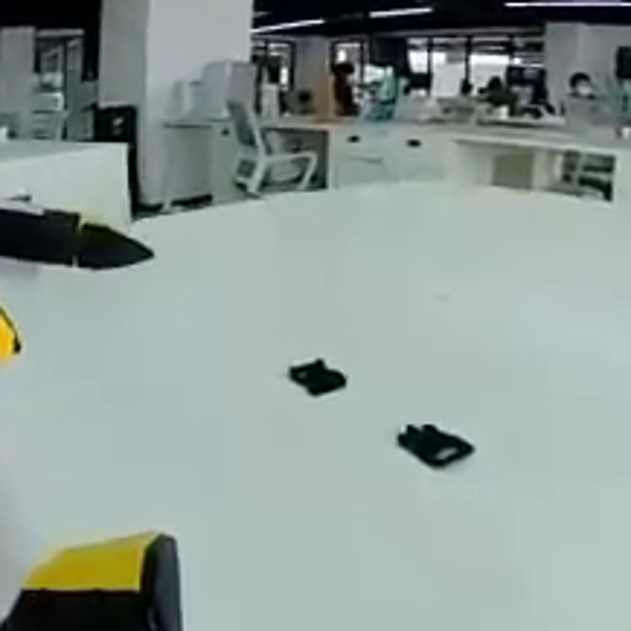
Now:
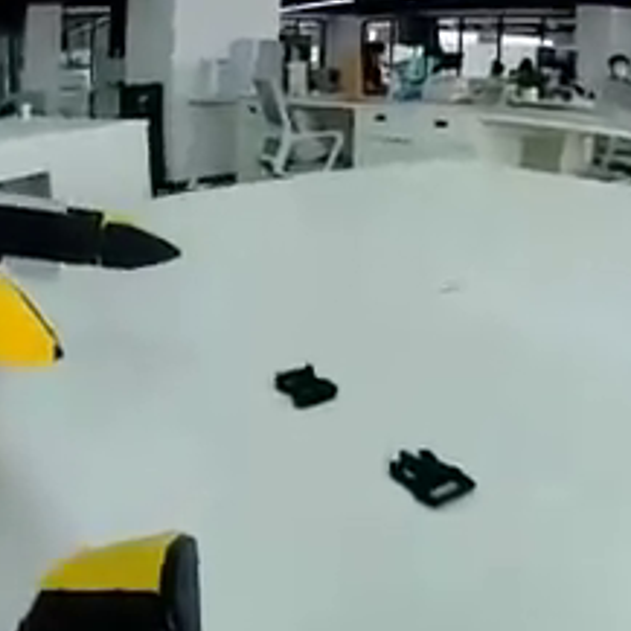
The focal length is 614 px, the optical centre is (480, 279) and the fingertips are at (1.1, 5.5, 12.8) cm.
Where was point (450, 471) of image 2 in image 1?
[451, 439]
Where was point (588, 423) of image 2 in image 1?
[574, 404]
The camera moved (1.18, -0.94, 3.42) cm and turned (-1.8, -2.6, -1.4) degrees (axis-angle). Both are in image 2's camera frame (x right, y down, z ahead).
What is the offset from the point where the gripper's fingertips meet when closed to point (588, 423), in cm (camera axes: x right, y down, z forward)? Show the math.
Same point in image 1: (574, 404)
Lens distortion: small
Without the rotation = (574, 404) rotated by (1.8, 2.6, 1.4) degrees = (599, 388)
Disparity in y = 388 - 423 = -35 px
Pixels from centre = 388 - 279 = 109 px
Depth = (focal length × move down - pixels from centre × move ahead) / disparity = (614 × (-0.94) - 109 × 3.42) / (-35) = (-577.16 - 372.78) / (-35) = -949.94 / (-35) = 27.1 cm
Right of the camera ≈ 4.9 cm
Down from the camera ≈ 6.6 cm
From the fingertips = (right, down, depth) - fingertips = (4.9, 6.6, 27.1) - (1.1, 5.5, 12.8) = (3.8, 1.1, 14.3) cm
Between the fingers? no
